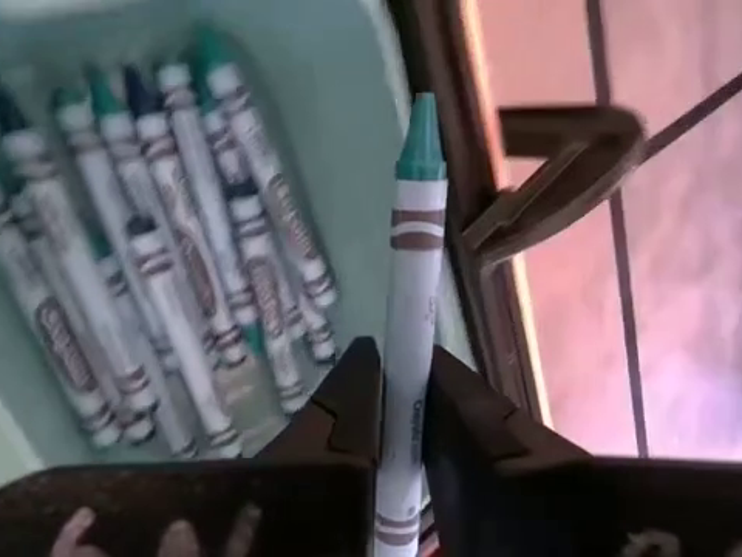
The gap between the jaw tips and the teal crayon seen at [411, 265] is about 0.036 metres.
